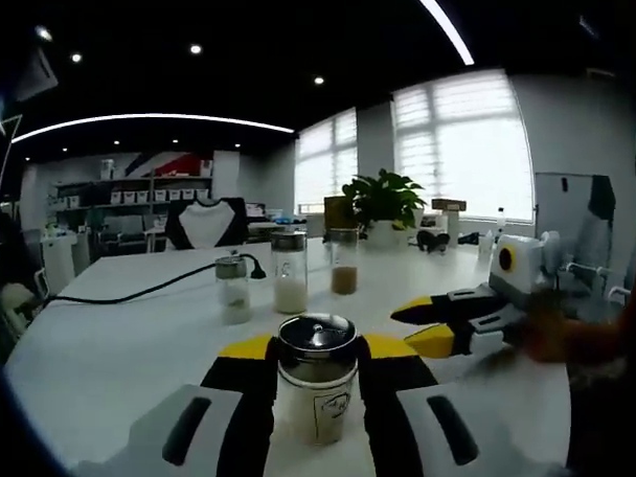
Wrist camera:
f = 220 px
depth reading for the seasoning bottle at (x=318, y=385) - 9.4 cm.
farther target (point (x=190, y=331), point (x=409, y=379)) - Point (x=190, y=331).
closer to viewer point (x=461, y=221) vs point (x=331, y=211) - Point (x=331, y=211).
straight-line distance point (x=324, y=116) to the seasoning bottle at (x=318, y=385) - 411.1 cm.
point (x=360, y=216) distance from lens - 99.3 cm.
